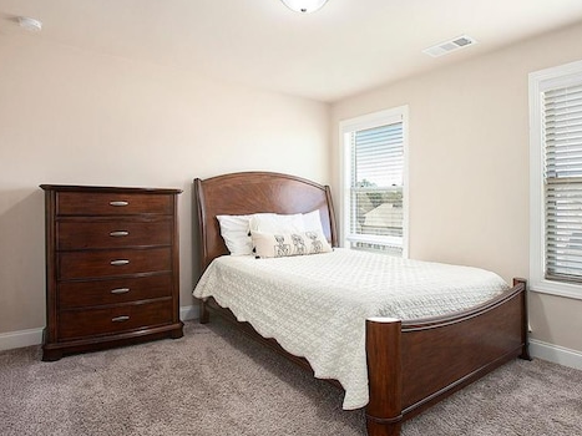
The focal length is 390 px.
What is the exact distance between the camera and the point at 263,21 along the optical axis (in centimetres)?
265

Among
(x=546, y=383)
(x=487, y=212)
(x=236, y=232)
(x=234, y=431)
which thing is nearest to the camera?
(x=234, y=431)

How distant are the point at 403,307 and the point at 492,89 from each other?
2.08 m

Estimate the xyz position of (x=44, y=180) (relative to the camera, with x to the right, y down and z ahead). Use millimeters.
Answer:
(-1924, -300, 3206)

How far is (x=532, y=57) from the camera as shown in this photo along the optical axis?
271cm

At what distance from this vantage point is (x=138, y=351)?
9.83 feet

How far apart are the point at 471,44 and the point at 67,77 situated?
3208mm

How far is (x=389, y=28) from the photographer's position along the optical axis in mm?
2657

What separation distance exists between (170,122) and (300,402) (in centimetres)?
273

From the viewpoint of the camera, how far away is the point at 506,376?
240cm

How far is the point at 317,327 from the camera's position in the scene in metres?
2.16

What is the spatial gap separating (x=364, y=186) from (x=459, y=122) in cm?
140

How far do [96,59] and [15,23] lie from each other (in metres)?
0.60

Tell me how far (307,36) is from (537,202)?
2.09 m

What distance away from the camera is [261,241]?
3.53 m

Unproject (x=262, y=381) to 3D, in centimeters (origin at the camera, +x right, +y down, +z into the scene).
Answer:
(-17, 102, 244)

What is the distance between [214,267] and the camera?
3517 mm

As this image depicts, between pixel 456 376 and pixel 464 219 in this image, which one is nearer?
pixel 456 376

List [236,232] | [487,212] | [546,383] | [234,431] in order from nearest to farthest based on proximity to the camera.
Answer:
[234,431], [546,383], [487,212], [236,232]

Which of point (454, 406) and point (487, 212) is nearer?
point (454, 406)

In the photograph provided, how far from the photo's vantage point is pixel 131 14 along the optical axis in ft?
8.67

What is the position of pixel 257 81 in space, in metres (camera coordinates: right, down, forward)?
(-0.33, -1.38, 3.94)

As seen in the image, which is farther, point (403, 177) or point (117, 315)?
point (403, 177)
